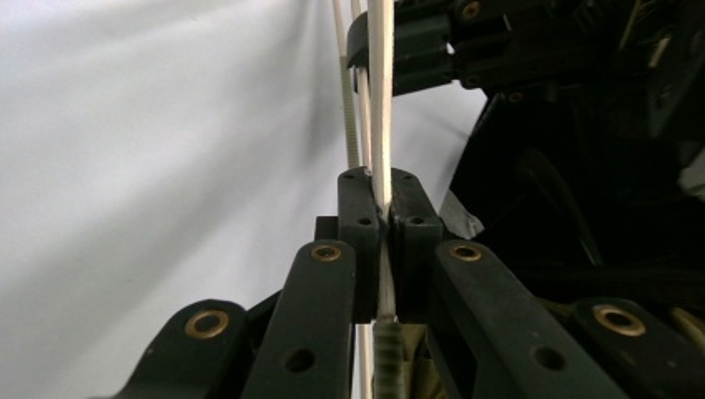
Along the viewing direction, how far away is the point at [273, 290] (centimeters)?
Estimated at 18.0 centimeters.
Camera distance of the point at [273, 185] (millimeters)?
203 millimeters.
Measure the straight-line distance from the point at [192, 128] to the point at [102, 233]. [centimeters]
Approximately 6.6 centimeters.
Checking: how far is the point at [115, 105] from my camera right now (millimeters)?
158 millimeters from the camera.
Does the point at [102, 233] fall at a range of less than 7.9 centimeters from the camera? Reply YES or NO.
NO
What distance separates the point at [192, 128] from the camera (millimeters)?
It's roughly 180 millimeters from the lens.
